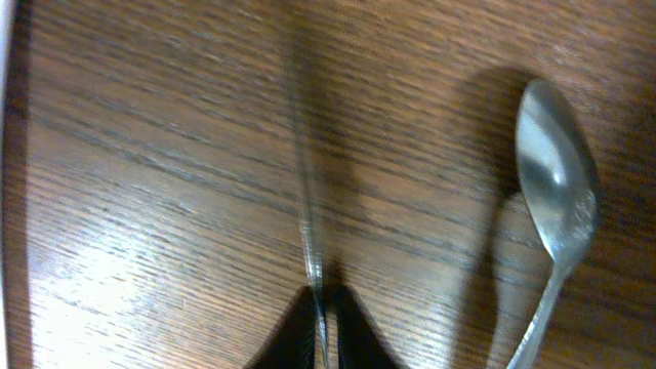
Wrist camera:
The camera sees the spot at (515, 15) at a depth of 7.9 cm.
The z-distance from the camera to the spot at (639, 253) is 8.8 cm.
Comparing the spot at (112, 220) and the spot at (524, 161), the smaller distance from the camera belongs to the spot at (524, 161).
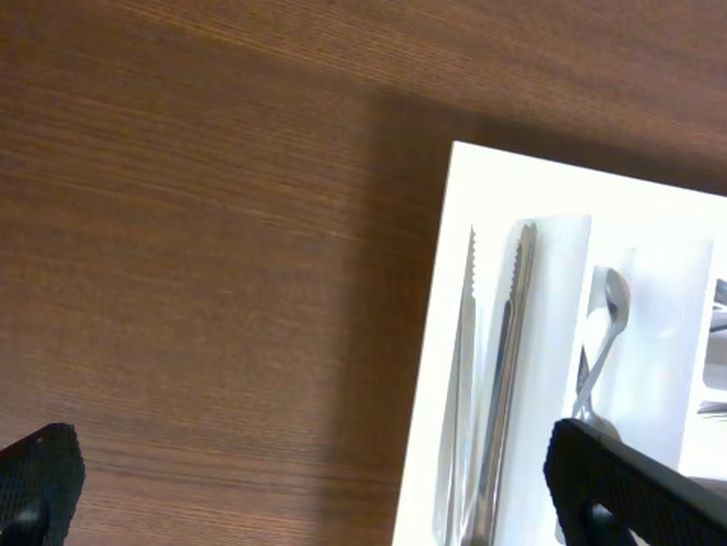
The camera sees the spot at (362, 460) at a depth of 31.5 cm.
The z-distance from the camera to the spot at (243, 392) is 29.6 cm.
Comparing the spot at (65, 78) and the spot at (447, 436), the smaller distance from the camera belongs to the spot at (65, 78).
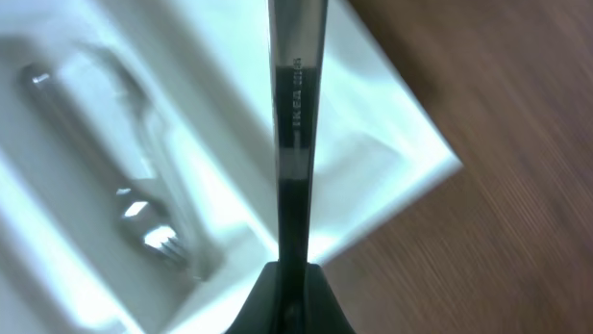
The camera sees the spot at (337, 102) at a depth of 22.8 cm.
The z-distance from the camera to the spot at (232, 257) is 23.0 cm.
